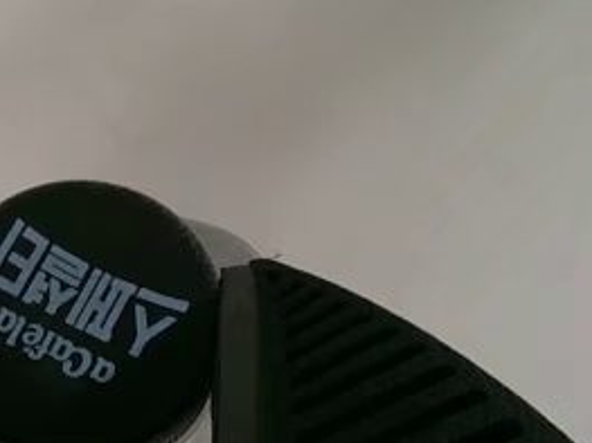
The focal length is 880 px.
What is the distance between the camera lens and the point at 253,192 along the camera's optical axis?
1.147 ft

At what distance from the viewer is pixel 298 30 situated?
1.258 feet

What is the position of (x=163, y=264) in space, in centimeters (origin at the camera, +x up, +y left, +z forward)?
(-0.6, 1.8, 11.8)

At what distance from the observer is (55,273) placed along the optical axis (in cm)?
11.4

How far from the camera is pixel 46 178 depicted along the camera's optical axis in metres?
0.334

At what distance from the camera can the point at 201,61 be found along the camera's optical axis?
0.368 m

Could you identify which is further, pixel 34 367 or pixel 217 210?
pixel 217 210

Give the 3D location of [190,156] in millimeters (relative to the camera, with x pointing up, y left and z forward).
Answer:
(26, 43, 350)

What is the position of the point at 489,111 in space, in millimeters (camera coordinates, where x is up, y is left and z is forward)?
(47, -79, 387)

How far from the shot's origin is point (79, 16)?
1.195 ft

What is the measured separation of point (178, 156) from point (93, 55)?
0.058m

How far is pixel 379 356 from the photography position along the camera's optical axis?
4.08 inches

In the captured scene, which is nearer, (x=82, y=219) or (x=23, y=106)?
(x=82, y=219)

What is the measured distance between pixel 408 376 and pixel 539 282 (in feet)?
0.896

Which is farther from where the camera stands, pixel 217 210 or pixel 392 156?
pixel 392 156

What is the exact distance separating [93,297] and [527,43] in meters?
0.329

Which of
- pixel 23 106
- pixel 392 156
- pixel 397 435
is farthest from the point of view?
pixel 392 156

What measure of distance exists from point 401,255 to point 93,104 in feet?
0.447

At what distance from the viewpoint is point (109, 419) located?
111 mm

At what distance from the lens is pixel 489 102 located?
15.30 inches

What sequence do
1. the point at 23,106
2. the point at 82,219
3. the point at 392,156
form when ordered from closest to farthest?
the point at 82,219
the point at 23,106
the point at 392,156

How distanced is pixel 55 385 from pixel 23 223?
0.023m
